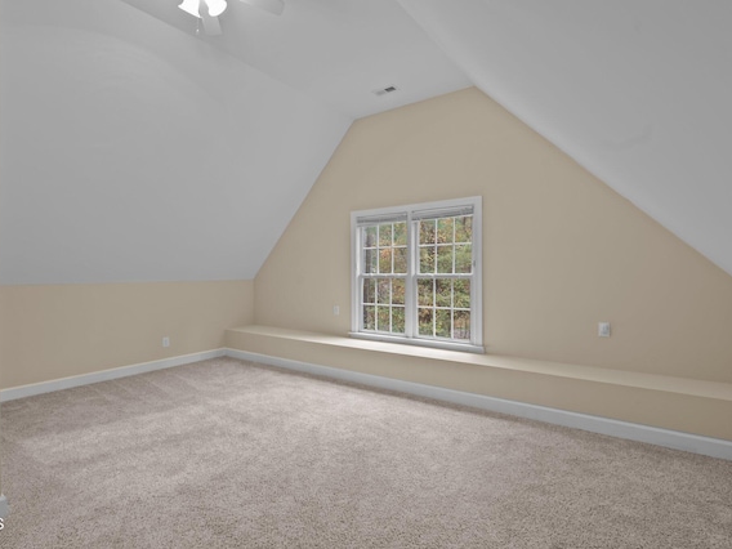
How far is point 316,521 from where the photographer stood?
2.06 m

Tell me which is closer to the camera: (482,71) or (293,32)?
(482,71)

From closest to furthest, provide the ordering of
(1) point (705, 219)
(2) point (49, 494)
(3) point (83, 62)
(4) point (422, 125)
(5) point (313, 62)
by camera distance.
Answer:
(1) point (705, 219) < (2) point (49, 494) < (3) point (83, 62) < (5) point (313, 62) < (4) point (422, 125)

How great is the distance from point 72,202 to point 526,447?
4.31 meters

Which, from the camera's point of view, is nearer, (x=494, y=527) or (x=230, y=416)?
(x=494, y=527)

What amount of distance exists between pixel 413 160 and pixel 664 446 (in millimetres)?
3392

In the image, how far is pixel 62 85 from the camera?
9.94ft

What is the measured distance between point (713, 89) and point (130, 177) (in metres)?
4.29

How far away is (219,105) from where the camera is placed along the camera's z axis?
387 cm

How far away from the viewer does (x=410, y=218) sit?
4604mm

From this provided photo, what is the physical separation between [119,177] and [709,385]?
5131mm

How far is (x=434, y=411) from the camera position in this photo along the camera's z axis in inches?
141

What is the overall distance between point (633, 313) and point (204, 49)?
160 inches

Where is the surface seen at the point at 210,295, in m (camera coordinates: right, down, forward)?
(-2.16, 0.30, 5.81)

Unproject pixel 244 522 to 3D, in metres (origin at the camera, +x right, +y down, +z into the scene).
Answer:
(-0.60, 1.22, 2.05)

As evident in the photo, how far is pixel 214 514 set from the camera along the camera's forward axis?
2121 millimetres

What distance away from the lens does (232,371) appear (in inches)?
198

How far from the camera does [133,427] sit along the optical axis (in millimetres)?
3310

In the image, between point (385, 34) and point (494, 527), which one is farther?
point (385, 34)

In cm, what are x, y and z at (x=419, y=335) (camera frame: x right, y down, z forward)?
(60, 68, 461)

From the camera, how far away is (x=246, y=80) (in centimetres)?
380

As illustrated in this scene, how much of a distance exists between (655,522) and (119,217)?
4.83 m

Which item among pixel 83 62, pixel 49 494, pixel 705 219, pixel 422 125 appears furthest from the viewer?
pixel 422 125
